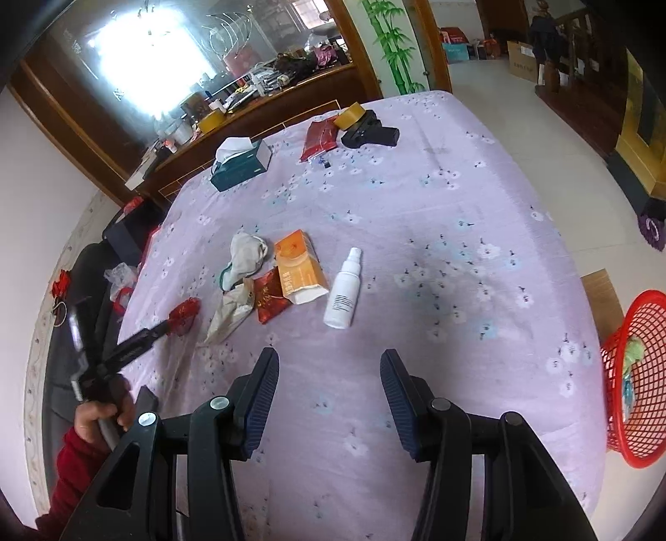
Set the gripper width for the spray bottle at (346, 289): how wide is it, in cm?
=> 3.2 cm
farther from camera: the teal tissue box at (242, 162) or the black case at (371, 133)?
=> The teal tissue box
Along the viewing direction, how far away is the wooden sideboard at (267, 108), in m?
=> 0.696 m
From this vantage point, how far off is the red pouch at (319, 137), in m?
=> 0.493 m
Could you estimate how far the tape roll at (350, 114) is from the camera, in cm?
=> 46.2 cm
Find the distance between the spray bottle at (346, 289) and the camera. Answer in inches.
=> 11.1 in
